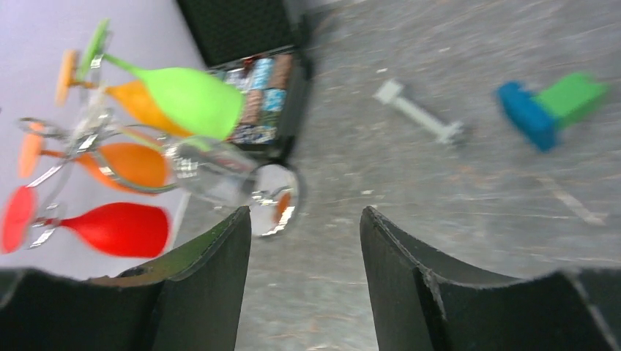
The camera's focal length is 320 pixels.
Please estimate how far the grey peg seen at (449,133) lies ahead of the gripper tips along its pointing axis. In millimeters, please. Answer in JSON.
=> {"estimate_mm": 199}
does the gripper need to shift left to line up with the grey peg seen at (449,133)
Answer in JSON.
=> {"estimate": false}
